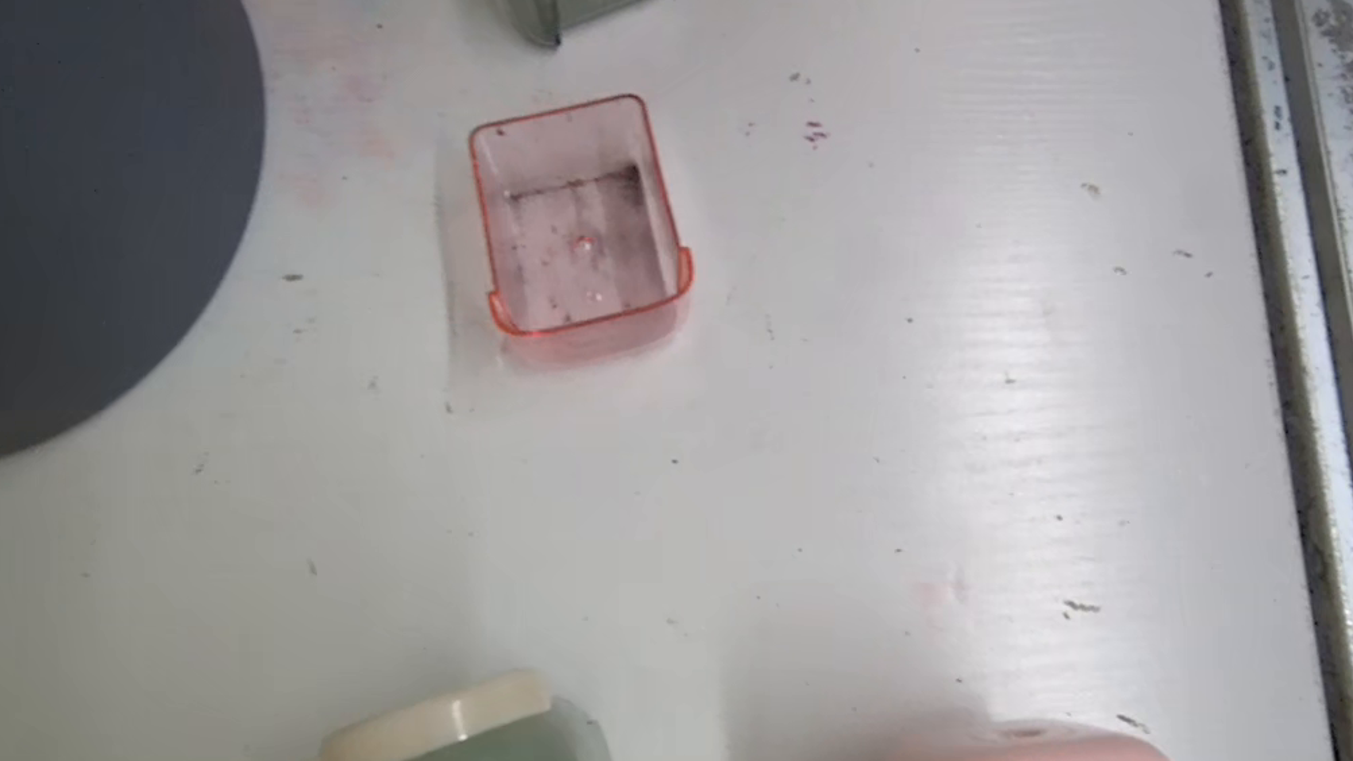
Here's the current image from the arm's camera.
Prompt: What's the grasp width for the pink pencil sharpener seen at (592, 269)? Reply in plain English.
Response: To fit around the pink pencil sharpener seen at (592, 269), the fingers should spread 2.2 in.

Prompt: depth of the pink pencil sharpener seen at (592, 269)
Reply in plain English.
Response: The estimated depth of the pink pencil sharpener seen at (592, 269) from the camera is 10.7 in.

